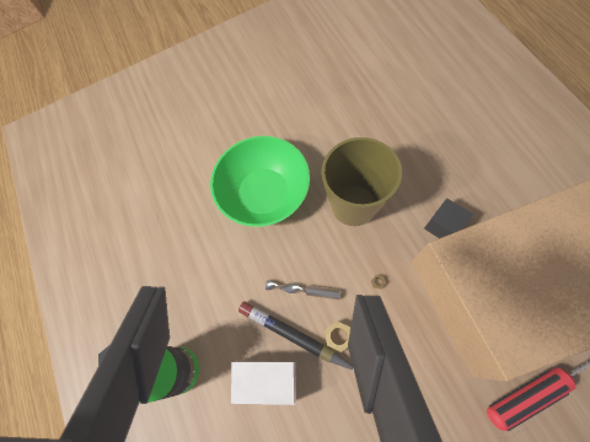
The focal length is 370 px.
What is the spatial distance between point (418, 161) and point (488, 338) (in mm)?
212

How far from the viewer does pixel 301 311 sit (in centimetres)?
39.9

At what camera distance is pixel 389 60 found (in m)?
0.50

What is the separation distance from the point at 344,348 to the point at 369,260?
96 mm

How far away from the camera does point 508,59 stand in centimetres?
48.9

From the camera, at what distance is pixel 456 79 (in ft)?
1.59

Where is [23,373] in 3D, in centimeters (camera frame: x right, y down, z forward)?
(-77.0, 43.5, 99.8)

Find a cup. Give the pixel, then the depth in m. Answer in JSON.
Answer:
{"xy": [360, 178], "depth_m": 0.425}

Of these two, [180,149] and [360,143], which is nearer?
[360,143]

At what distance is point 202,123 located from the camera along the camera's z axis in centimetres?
48.9

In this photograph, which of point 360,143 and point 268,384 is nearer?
point 268,384

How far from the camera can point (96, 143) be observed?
491mm

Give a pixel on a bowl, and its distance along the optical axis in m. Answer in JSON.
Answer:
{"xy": [259, 181], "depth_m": 0.450}

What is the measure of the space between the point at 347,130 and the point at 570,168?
243 mm

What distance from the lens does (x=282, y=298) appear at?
40.4cm

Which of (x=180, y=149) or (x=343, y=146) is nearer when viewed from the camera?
(x=343, y=146)

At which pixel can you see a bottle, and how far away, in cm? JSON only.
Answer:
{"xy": [175, 373], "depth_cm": 31.9}

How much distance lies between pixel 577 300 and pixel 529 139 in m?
0.21

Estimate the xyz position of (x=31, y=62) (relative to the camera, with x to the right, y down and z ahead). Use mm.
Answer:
(-1051, -635, 1403)

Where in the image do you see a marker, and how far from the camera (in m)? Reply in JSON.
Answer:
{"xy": [293, 335], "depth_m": 0.378}

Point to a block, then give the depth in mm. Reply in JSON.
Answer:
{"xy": [263, 383], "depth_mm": 344}

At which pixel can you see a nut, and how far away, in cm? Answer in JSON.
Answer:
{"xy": [328, 335], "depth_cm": 37.6}

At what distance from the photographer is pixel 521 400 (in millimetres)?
342
